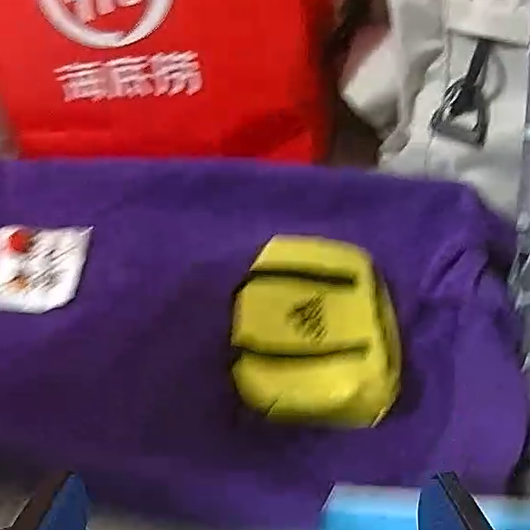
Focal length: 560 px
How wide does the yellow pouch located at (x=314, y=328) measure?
roughly 78 millimeters
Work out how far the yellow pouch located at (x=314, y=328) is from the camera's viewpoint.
roughly 261 millimeters
